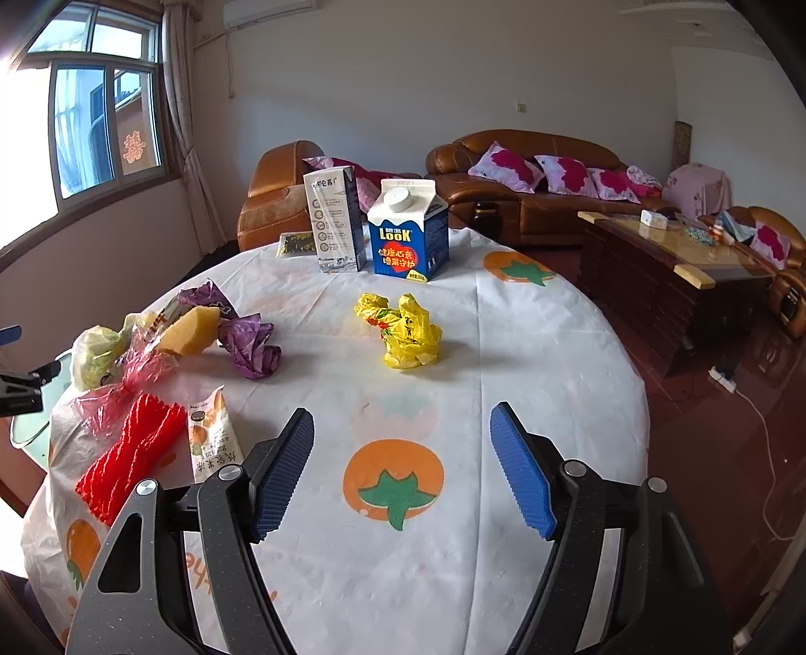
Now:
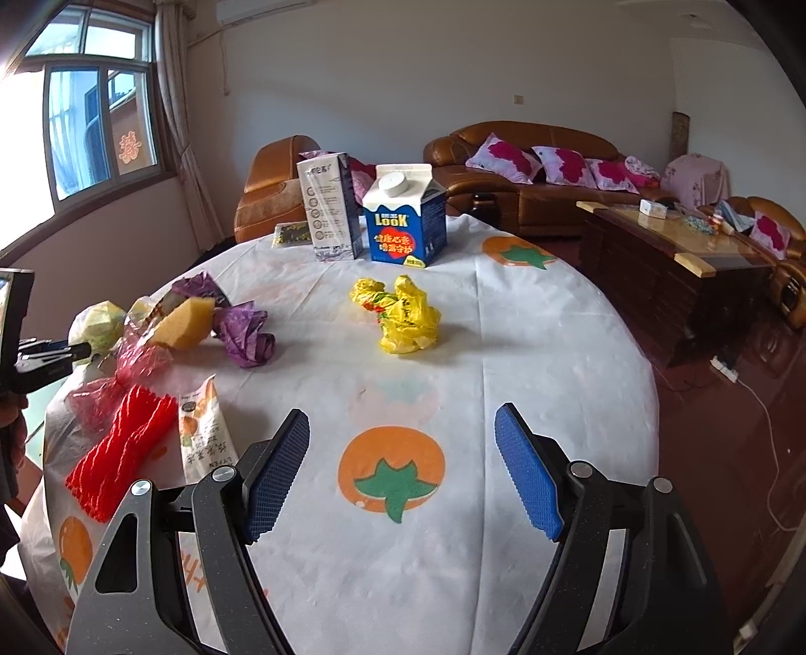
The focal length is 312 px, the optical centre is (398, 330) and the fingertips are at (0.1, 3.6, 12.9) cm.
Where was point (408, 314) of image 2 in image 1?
[410, 332]
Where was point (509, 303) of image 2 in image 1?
[507, 320]
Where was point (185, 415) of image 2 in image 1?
[194, 424]
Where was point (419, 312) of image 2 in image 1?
[422, 330]
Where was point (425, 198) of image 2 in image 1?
[428, 214]
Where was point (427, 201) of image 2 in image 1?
[430, 217]
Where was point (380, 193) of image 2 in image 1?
[385, 208]
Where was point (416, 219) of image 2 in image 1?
[420, 235]
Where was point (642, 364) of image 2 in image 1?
[635, 381]
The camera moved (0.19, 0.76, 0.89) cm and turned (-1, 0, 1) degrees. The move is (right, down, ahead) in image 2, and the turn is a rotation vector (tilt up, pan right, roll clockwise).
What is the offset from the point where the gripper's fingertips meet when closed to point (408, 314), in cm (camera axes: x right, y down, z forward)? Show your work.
In image 1: (410, 332)
Lens distortion: small
Without the rotation = (410, 332) rotated by (1, 0, -1) degrees = (410, 326)
Shift in y = 326 − 314 = 12 px
Pixels from centre = 326 − 330 = -4 px
Depth = (focal length × move down − pixels from centre × move ahead) ÷ shift = (312 × 0.76 − (-4) × 0.89) ÷ 12 = (237.12 − (-3.56)) ÷ 12 = 240.68 ÷ 12 = 20.1 cm
Right of the camera = (x − centre x) × depth ÷ focal length = (408 − 398) × 20.1 ÷ 312 = 0.6 cm
Down from the camera = (y − centre y) × depth ÷ focal length = (314 − 330) × 20.1 ÷ 312 = -1.0 cm
Offset = (right, down, depth) − fingertips = (0.6, -1.0, 20.1) − (0.1, 3.6, 12.9) = (0.5, -4.6, 7.2) cm
Would the fingertips close on that exact spot? no
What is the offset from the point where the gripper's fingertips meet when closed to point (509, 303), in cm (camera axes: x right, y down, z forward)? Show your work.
In image 1: (507, 320)
Lens distortion: small
Without the rotation = (507, 320) rotated by (1, 0, -1) degrees = (507, 313)
Shift in y = 313 − 303 = 10 px
Pixels from centre = 313 − 330 = -17 px
Depth = (focal length × move down − pixels from centre × move ahead) ÷ shift = (312 × 0.76 − (-17) × 0.89) ÷ 10 = (237.12 − (-15.13)) ÷ 10 = 252.25 ÷ 10 = 25.2 cm
Right of the camera ≈ 9.4 cm
Down from the camera ≈ -2.3 cm
Offset = (right, down, depth) − fingertips = (9.4, -2.3, 25.2) − (0.1, 3.6, 12.9) = (9.3, -5.9, 12.3) cm
Would the fingertips close on that exact spot? no
